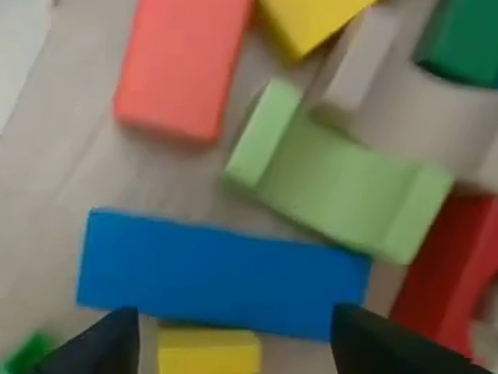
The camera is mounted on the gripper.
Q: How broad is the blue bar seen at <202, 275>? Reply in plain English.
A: For the blue bar seen at <202, 275>, the width is 29 mm.
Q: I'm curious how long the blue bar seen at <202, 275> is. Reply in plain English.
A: The span of the blue bar seen at <202, 275> along its longest direction is 88 mm.
